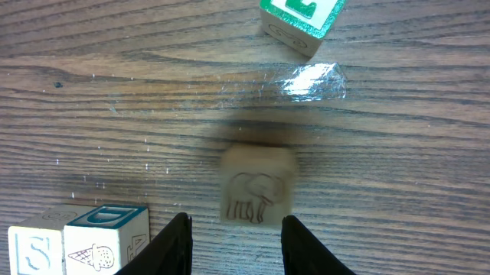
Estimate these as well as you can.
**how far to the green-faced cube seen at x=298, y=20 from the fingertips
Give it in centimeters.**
roughly 8 cm

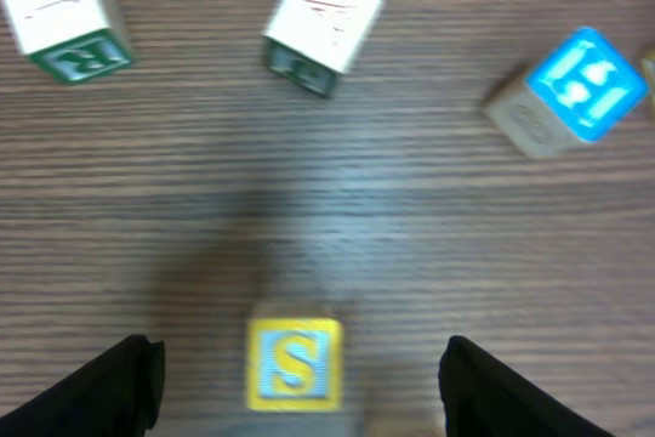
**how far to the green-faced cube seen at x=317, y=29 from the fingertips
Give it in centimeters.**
roughly 11 cm

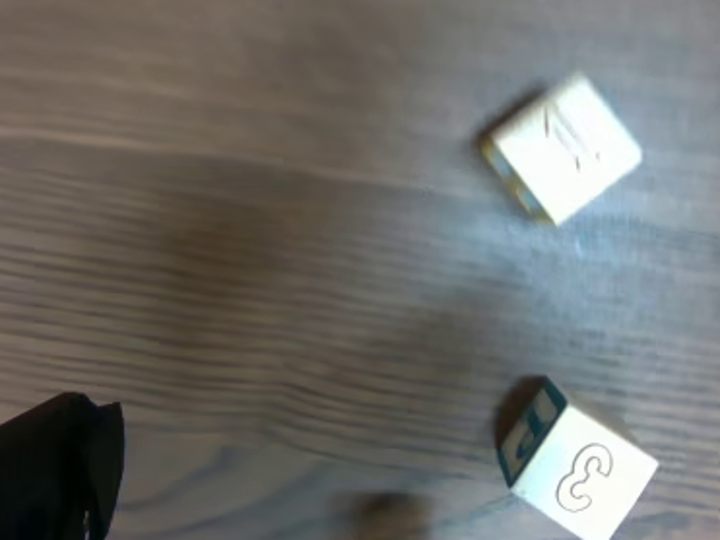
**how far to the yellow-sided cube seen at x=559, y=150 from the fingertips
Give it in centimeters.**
roughly 10 cm

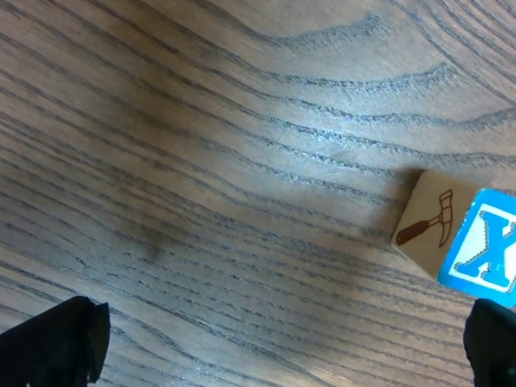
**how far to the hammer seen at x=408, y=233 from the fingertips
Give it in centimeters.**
roughly 6 cm

